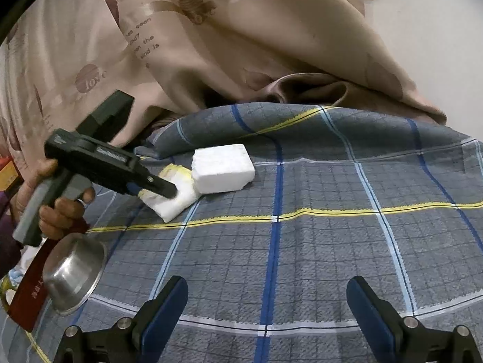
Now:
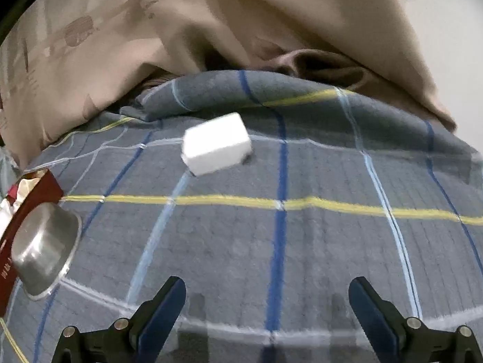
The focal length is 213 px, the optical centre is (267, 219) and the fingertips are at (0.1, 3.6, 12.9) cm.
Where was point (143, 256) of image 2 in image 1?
[160, 272]
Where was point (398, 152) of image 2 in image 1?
[389, 154]
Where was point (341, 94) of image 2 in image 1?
[323, 111]
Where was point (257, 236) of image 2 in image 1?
[255, 247]
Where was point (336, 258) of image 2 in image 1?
[326, 258]
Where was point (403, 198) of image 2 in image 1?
[393, 196]
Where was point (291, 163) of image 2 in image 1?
[286, 181]
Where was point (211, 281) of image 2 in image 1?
[215, 287]
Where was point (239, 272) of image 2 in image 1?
[239, 278]
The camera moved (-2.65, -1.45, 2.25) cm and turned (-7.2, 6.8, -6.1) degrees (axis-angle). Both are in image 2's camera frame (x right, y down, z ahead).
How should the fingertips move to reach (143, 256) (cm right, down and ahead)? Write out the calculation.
Same point in image 1: (160, 272)
Lens distortion: large, but it has little effect on this depth
Without the rotation = (160, 272) rotated by (7.2, -6.8, 6.1) degrees = (125, 234)
Disparity in y = 234 - 256 = -22 px
Pixels from centre = 234 - 219 = 15 px
Depth = (focal length * move down - pixels from centre * move ahead) / disparity = (213 * (-1.45) - 15 * 2.25) / (-22) = (-308.85 - 33.75) / (-22) = -342.6 / (-22) = 15.6 cm
Right of the camera ≈ -10.4 cm
Down from the camera ≈ 3.1 cm
From the fingertips = (right, down, depth) - fingertips = (-10.4, 3.1, 15.6) - (0.1, 3.6, 12.9) = (-10.5, -0.5, 2.7) cm
Between the fingers? no
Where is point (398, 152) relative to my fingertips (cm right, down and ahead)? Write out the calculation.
Same point in image 1: (389, 154)
Lens distortion: too large to triangulate
Estimated depth ≈ 23.6 cm
Right of the camera ≈ 17.7 cm
Down from the camera ≈ -9.1 cm
From the fingertips = (right, down, depth) - fingertips = (17.7, -9.1, 23.6) - (0.1, 3.6, 12.9) = (17.6, -12.7, 10.7) cm
Between the fingers? no
